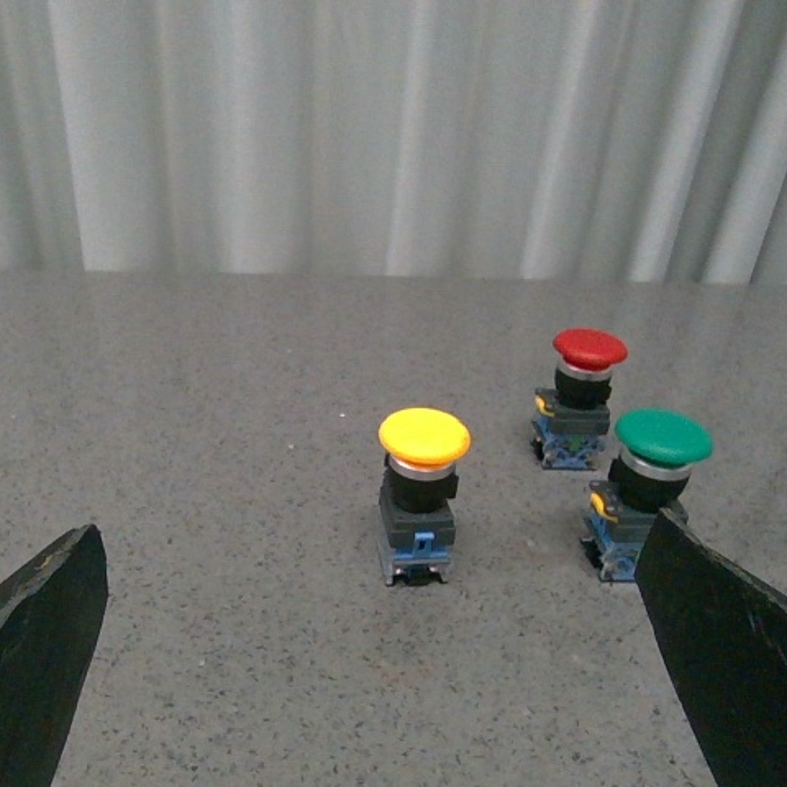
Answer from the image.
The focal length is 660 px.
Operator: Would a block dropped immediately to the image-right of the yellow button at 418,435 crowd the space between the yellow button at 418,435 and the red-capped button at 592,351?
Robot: Yes.
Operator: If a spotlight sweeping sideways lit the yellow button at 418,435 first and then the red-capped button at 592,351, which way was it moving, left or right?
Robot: Right.
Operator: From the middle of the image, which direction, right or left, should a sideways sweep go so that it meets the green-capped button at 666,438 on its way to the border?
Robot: Right.
